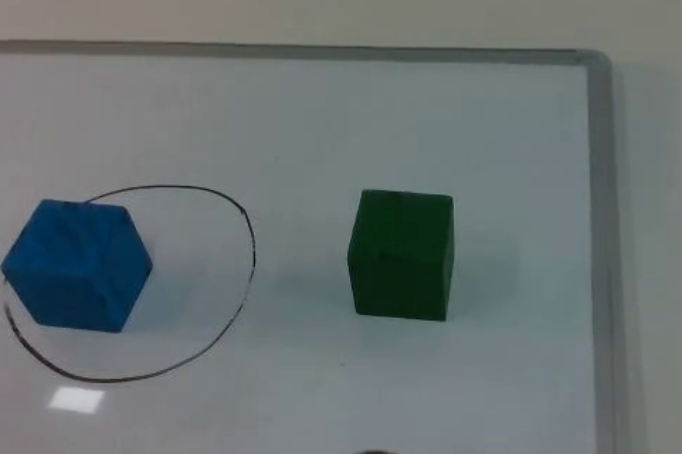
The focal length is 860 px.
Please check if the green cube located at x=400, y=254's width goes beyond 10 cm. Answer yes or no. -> no
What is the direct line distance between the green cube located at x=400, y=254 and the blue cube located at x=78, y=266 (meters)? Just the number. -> 0.163
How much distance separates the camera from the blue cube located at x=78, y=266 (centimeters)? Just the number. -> 43.9
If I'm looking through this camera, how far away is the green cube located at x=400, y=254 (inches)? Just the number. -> 17.0
